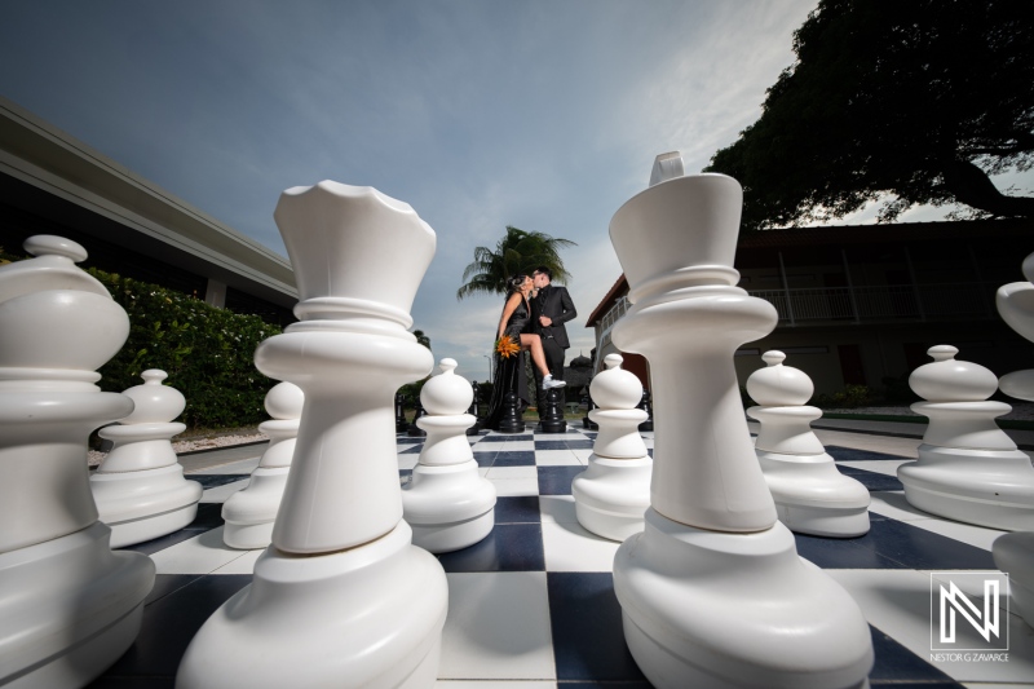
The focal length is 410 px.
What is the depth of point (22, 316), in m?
0.54
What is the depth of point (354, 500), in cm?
50.9
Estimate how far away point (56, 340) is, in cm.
54.9
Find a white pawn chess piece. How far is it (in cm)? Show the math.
Position in the image: (446, 471)
Edges: (446, 360), (449, 551)
Span in the image = √((449 - 446)² + (551 - 360)²) = 191 px
Real span ≈ 35.4 cm
Distance = focal length × real span / span in the image = 410 × 35.4 / 191 = 76.0 cm
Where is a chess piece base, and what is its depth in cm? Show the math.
Position in the image: (328, 622)
Edges: (184, 656), (447, 593)
Span in the image = √((447 - 184)² + (656 - 593)²) = 270 px
Real span ≈ 30.8 cm
Distance = focal length × real span / span in the image = 410 × 30.8 / 270 = 46.8 cm
